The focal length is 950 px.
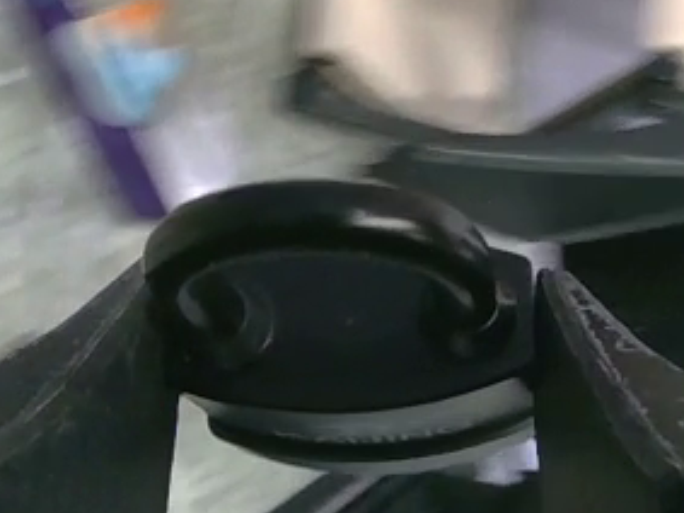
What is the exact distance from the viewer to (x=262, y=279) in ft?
0.413

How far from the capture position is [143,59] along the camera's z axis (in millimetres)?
395

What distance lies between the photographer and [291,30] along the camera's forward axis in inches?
21.56

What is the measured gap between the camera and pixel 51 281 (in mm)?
417

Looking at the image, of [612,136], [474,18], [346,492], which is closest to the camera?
[612,136]

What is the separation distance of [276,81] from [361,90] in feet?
0.197

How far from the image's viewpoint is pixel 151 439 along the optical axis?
0.399 feet

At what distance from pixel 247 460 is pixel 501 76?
378 millimetres

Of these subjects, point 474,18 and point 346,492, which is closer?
point 346,492

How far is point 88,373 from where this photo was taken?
0.101m

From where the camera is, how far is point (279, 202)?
0.321ft

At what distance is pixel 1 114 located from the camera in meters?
0.386

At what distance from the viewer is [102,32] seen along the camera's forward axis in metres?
0.377

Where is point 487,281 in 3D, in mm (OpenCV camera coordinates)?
(18, 3, 116)

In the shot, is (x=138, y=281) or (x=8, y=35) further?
(x=8, y=35)

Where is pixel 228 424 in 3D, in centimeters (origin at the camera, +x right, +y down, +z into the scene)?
(-1.5, 2.3, 13.2)

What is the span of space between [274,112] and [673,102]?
0.221 metres

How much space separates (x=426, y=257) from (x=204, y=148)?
33.6cm

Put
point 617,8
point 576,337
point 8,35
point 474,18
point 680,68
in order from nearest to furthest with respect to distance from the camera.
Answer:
point 576,337
point 8,35
point 680,68
point 474,18
point 617,8

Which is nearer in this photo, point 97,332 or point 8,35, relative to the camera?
point 97,332

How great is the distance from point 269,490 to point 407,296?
0.467m

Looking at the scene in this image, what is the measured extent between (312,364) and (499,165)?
0.062 meters

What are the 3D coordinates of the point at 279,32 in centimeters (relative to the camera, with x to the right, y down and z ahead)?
(-3.6, -12.9, 53.9)
